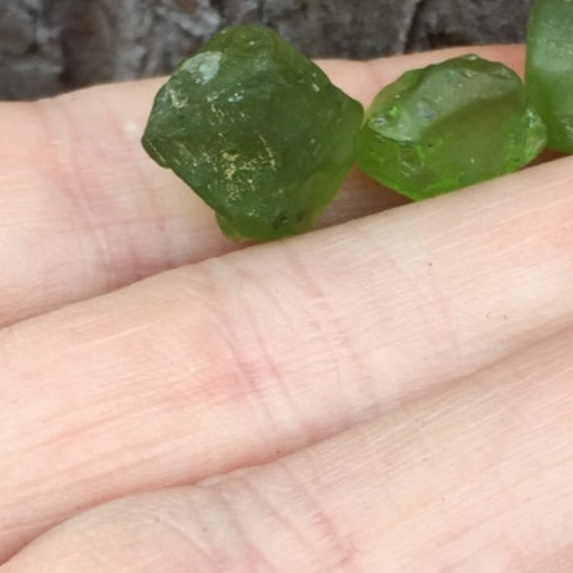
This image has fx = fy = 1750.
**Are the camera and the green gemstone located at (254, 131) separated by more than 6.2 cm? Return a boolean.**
True

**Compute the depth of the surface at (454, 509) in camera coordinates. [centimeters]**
Close to 10 cm.

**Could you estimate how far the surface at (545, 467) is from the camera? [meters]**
About 0.10 m from the camera.

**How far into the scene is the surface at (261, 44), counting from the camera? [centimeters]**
It's about 12 cm away.

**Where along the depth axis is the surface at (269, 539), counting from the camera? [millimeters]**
103 mm.

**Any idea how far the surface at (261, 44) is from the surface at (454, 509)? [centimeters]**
My estimate is 4 cm.

